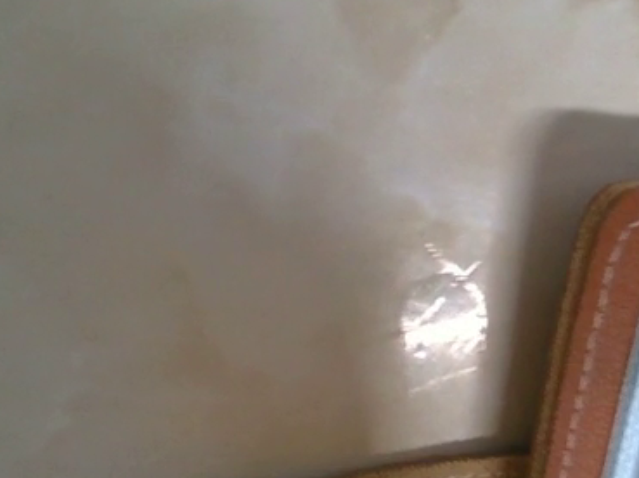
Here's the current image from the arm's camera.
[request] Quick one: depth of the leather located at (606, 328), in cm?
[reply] 8.3 cm.
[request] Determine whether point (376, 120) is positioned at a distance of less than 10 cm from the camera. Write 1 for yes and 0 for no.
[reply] 1
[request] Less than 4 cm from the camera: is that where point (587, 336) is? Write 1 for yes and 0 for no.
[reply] 0
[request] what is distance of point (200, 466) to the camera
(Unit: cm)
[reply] 8.5 cm.
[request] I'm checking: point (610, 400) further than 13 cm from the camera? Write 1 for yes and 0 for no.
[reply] 0
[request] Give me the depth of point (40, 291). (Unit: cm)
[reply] 7.2 cm.
